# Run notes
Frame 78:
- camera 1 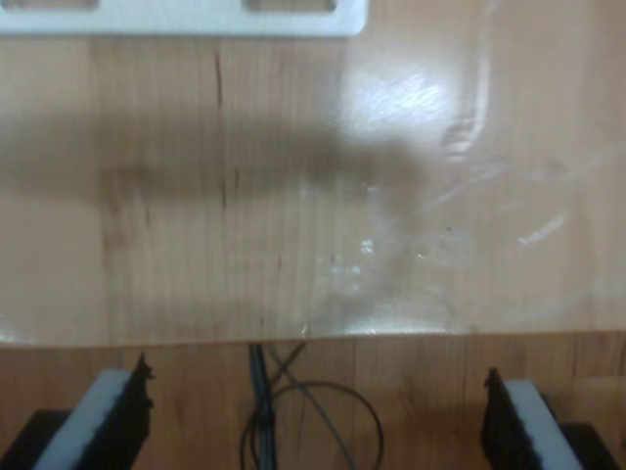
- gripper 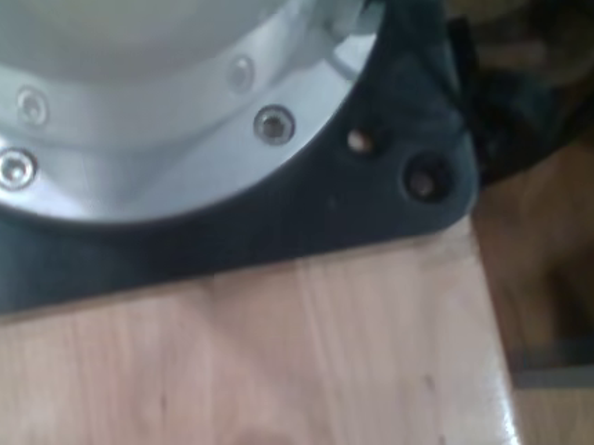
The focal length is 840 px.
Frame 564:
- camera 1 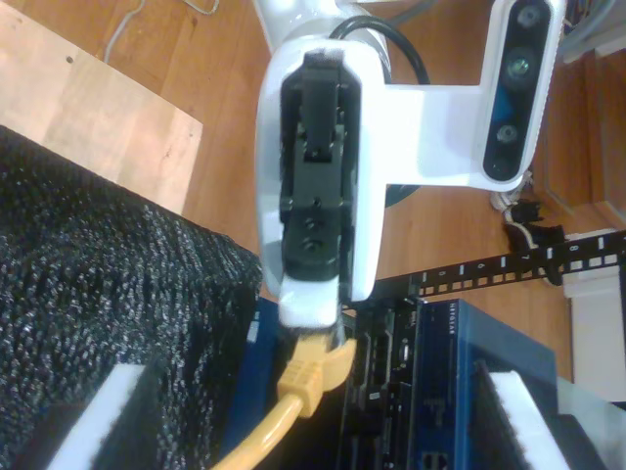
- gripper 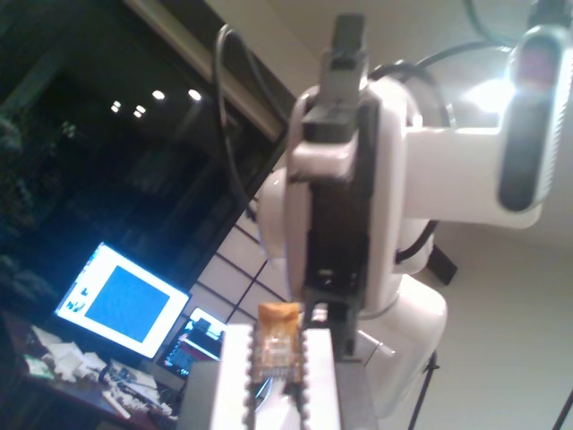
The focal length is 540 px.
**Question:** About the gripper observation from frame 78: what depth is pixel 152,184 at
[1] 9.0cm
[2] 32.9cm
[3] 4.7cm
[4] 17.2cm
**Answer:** 4

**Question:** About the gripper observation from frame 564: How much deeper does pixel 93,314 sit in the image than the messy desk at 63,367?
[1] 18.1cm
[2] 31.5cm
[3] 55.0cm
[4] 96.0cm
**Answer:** 2

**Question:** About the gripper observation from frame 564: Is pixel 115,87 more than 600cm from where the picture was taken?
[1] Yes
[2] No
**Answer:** 2

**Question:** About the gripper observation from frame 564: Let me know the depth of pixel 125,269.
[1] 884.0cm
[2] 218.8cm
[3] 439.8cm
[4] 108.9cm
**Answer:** 2

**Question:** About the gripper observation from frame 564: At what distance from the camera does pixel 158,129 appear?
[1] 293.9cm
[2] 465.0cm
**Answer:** 1

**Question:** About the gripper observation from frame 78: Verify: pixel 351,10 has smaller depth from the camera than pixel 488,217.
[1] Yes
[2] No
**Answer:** 1

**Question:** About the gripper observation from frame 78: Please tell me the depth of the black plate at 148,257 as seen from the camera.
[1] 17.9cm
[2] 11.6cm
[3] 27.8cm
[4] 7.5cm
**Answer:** 1

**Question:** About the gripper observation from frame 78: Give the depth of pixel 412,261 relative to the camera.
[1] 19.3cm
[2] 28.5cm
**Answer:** 1

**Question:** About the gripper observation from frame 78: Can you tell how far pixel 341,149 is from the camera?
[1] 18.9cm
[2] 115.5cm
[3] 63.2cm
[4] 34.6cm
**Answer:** 1

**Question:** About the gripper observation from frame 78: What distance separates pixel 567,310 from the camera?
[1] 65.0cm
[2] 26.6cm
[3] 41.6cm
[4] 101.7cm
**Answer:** 4

